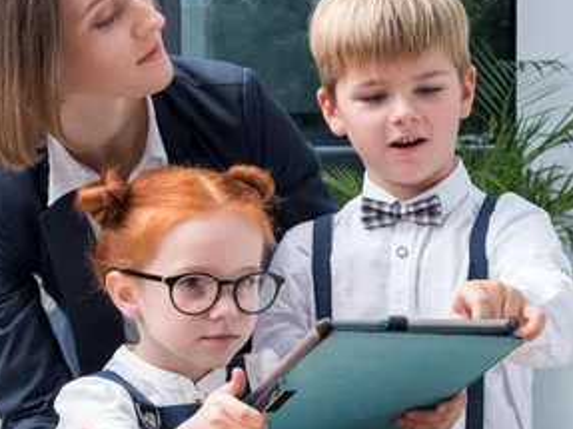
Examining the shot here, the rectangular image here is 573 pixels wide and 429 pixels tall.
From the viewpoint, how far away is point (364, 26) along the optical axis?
183cm

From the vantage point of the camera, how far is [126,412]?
1.57 m

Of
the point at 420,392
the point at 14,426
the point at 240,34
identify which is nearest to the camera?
the point at 420,392

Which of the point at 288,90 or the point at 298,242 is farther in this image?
the point at 288,90

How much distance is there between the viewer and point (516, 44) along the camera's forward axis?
4.33 meters

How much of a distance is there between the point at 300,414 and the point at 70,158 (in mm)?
642

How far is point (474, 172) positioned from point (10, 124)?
2.29 metres

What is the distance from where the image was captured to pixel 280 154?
1997 mm

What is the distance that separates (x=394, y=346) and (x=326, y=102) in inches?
29.5

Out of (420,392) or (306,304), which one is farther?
(306,304)

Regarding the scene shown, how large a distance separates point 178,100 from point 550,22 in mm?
2480

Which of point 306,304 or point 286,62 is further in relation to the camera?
point 286,62

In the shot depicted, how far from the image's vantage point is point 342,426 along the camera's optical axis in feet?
4.54

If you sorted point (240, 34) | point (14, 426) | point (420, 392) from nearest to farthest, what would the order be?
point (420, 392), point (14, 426), point (240, 34)

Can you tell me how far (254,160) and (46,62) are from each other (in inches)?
14.9

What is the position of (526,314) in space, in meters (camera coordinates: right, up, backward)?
(0.22, -0.09, -1.41)

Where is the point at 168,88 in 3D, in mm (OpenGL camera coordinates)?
(-151, 161, -1922)

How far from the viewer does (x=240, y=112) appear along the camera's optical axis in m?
1.96

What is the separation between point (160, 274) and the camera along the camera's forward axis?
5.24 feet

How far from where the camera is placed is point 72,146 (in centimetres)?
185

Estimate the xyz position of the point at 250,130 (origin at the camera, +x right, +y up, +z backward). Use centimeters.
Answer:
(-5, 11, -196)

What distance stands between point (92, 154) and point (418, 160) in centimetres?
40

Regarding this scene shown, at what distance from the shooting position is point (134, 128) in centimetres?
188
